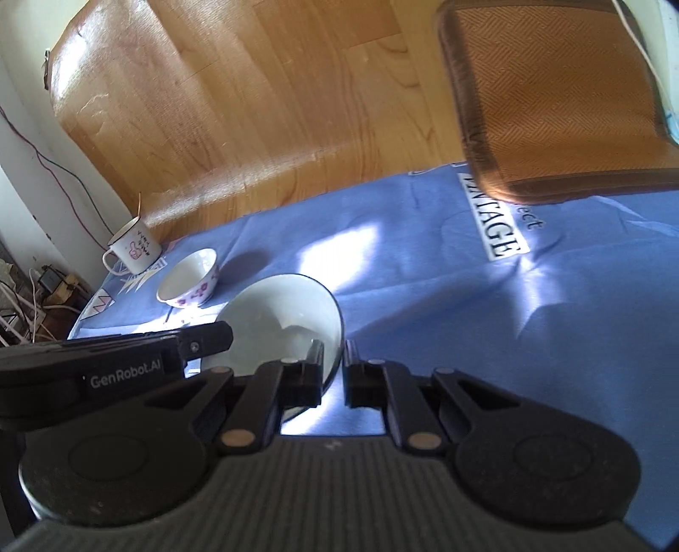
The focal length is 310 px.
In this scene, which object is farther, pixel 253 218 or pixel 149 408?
pixel 253 218

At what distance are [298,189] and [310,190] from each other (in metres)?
0.02

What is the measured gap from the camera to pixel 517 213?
268mm

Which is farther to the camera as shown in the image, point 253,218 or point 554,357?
point 253,218

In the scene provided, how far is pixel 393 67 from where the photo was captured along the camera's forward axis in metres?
0.37

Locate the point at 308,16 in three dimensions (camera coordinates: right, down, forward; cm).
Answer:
(-3.0, -35.3, 33.2)

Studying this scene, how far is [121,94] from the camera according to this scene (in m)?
0.43

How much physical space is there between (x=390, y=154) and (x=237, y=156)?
10.43 inches

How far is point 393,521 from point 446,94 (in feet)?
1.57

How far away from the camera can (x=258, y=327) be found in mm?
180

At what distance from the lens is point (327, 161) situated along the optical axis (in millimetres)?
486

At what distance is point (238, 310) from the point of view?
0.18m

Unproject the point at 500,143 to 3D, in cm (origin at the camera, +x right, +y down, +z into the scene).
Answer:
(23.7, -18.0, 36.9)

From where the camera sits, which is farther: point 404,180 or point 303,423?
point 404,180

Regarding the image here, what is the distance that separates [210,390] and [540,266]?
0.24 metres

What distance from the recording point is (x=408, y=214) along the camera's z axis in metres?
0.34

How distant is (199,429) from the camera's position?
61 millimetres

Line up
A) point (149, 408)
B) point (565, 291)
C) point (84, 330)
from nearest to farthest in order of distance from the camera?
point (149, 408), point (565, 291), point (84, 330)

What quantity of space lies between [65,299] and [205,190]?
46.8 cm

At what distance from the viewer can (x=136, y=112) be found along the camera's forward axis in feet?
1.51

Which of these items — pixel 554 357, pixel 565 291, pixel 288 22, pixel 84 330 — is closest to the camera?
pixel 554 357

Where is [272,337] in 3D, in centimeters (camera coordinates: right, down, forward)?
(-3.3, 3.7, 17.9)
